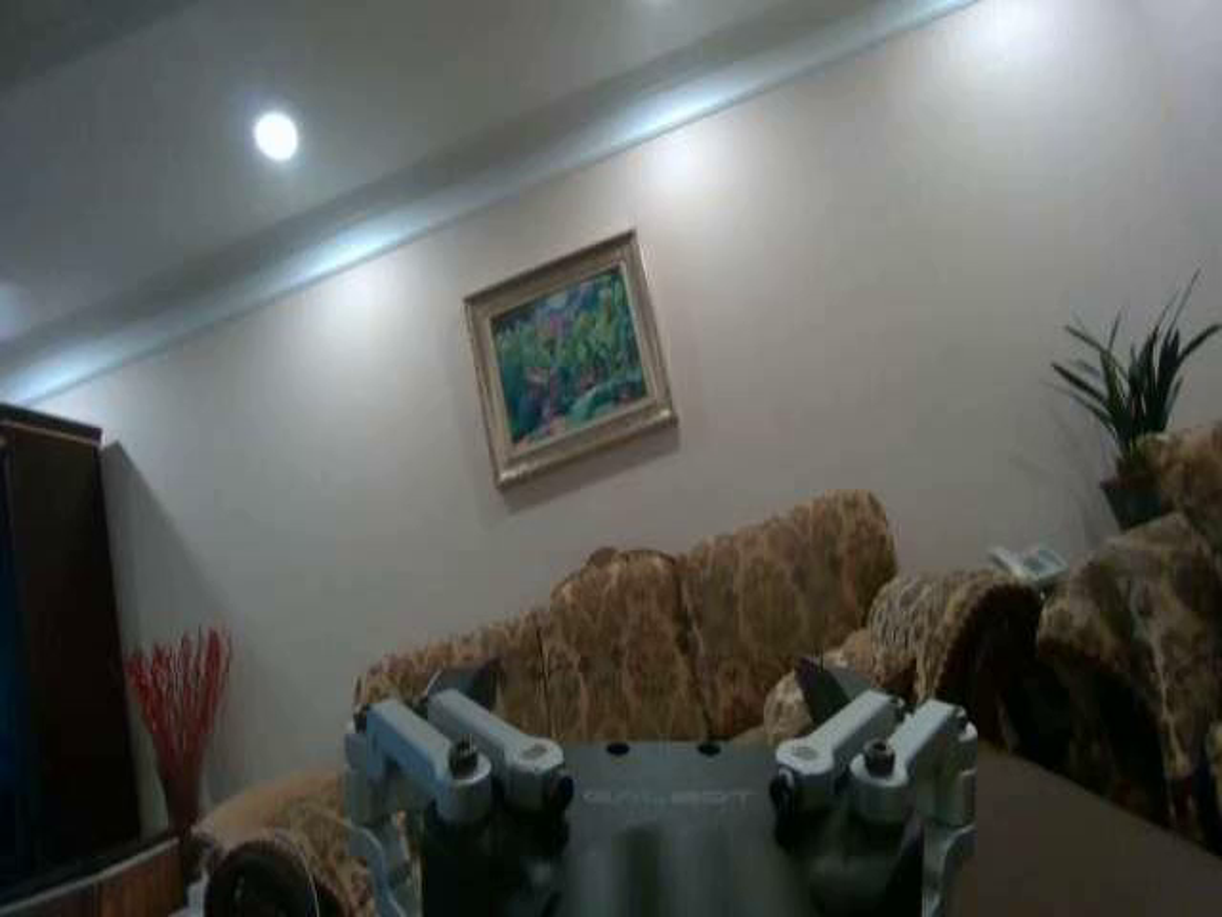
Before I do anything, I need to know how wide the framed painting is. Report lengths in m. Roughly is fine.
about 0.8 meters

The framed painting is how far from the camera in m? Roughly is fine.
about 2.7 meters

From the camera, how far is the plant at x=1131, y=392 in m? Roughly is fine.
about 2.2 meters

